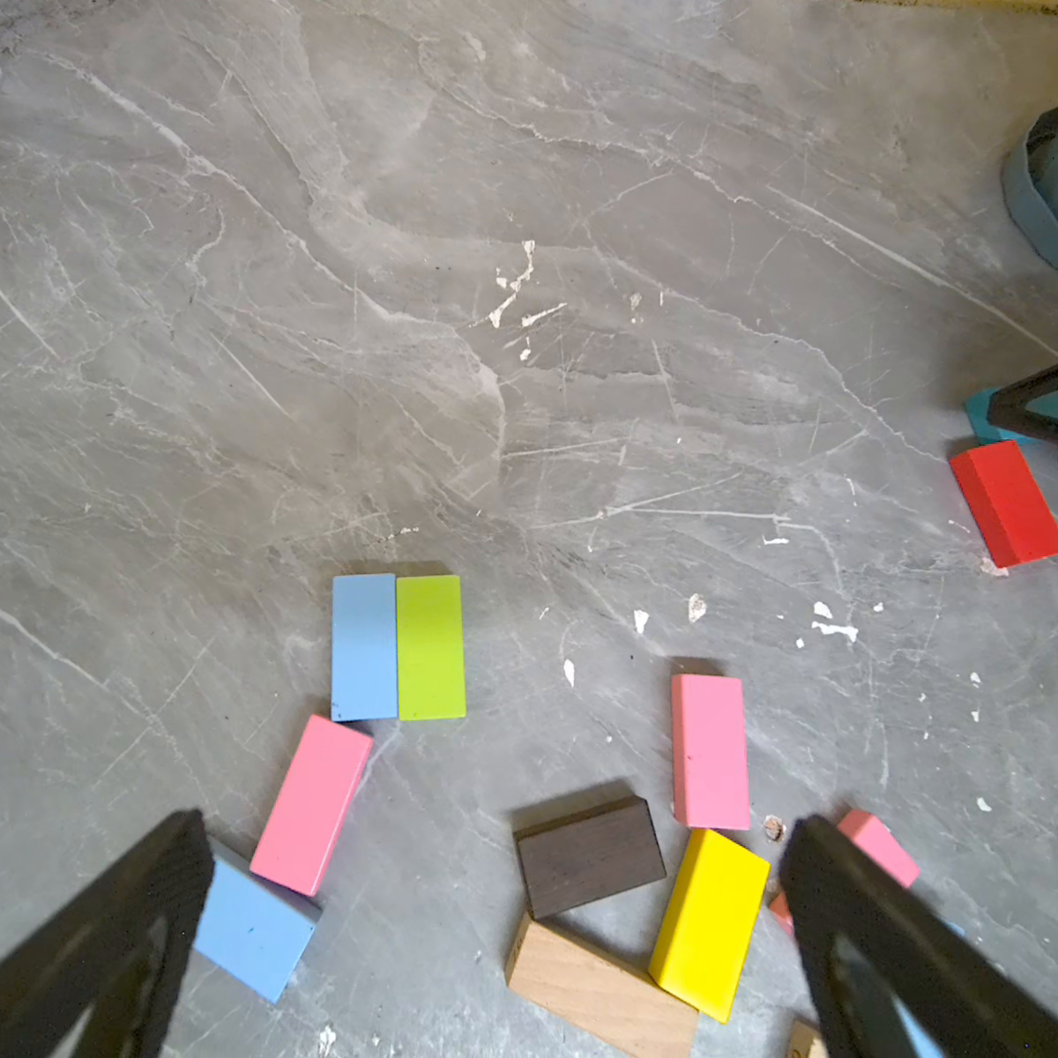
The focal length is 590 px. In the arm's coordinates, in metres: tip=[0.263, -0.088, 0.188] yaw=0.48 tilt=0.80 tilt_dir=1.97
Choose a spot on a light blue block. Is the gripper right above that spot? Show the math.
Light blue block: at (260, 920)
Going straight down, the gripper lands at: (451, 769)
Gap right in the picture ~ -0.074 m
Gap up in the picture ~ -0.051 m
Picture right, in the arm's axes = (cos(yaw), sin(yaw)) = (cos(0.48), sin(0.48)) = (0.887, 0.462)
Picture up, in the arm's axes = (-sin(yaw), cos(yaw)) = (-0.462, 0.887)
Move = gap right * picture right + gap up * picture up = -0.074 * (0.887, 0.462) + (-0.051) * (-0.462, 0.887) = (-0.042, -0.079) m
Target = tip + move = (0.263, -0.088) + (-0.042, -0.079) = (0.221, -0.167) m
Distance to move = sqrt((-0.042)**2 + (-0.079)**2) = 0.089 m
Lined up (within 0.02 m)? 0.089 >= 0.02, so no
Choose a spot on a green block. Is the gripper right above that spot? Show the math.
Green block: at (430, 597)
Going straight down, the gripper lands at: (451, 769)
Gap right in the picture ~ -0.010 m
Gap up in the picture ~ 0.071 m
Picture right, in the arm's axes = (cos(yaw), sin(yaw)) = (cos(0.48), sin(0.48)) = (0.887, 0.462)
Picture up, in the arm's axes = (-sin(yaw), cos(yaw)) = (-0.462, 0.887)
Move = gap right * picture right + gap up * picture up = -0.010 * (0.887, 0.462) + 0.071 * (-0.462, 0.887) = (-0.042, 0.058) m
Target = tip + move = (0.263, -0.088) + (-0.042, 0.058) = (0.221, -0.030) m
Distance to move = sqrt((-0.042)**2 + 0.058**2) = 0.072 m
Lined up (within 0.02 m)? 0.072 >= 0.02, so no
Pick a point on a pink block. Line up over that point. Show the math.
Pink block: at (301, 835)
Going straight down, the gripper lands at: (451, 769)
Gap right in the picture ~ -0.061 m
Gap up in the picture ~ -0.022 m
Picture right, in the arm's axes = (cos(yaw), sin(yaw)) = (cos(0.48), sin(0.48)) = (0.887, 0.462)
Picture up, in the arm's axes = (-sin(yaw), cos(yaw)) = (-0.462, 0.887)
Move = gap right * picture right + gap up * picture up = -0.061 * (0.887, 0.462) + (-0.022) * (-0.462, 0.887) = (-0.044, -0.048) m
Target = tip + move = (0.263, -0.088) + (-0.044, -0.048) = (0.219, -0.136) m
Distance to move = sqrt((-0.044)**2 + (-0.048)**2) = 0.065 m
Lined up to begin with (within 0.02 m)? 0.065 >= 0.02, so no
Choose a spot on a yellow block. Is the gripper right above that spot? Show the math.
Yellow block: at (701, 942)
Going straight down, the gripper lands at: (451, 769)
Gap right in the picture ~ 0.105 m
Gap up in the picture ~ -0.061 m
Picture right, in the arm's axes = (cos(yaw), sin(yaw)) = (cos(0.48), sin(0.48)) = (0.887, 0.462)
Picture up, in the arm's axes = (-sin(yaw), cos(yaw)) = (-0.462, 0.887)
Move = gap right * picture right + gap up * picture up = 0.105 * (0.887, 0.462) + (-0.061) * (-0.462, 0.887) = (0.121, -0.006) m
Target = tip + move = (0.263, -0.088) + (0.121, -0.006) = (0.384, -0.094) m
Distance to move = sqrt(0.121**2 + (-0.006)**2) = 0.121 m
Lined up (within 0.02 m)? 0.121 >= 0.02, so no
